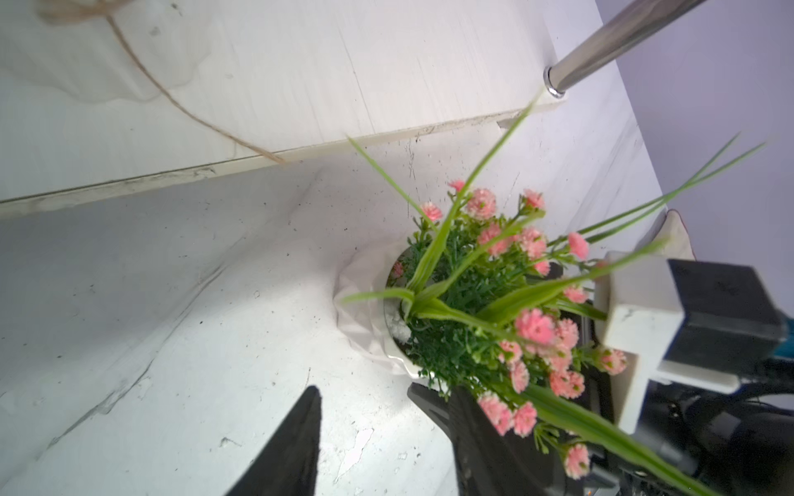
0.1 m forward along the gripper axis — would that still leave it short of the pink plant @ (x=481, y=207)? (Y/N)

N

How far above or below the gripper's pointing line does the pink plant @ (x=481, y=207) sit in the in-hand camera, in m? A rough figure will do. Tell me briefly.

That's 0.05 m up, gripper frame.

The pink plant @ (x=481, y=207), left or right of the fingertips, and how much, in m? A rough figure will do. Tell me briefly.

Best guess: 0.04 m right.

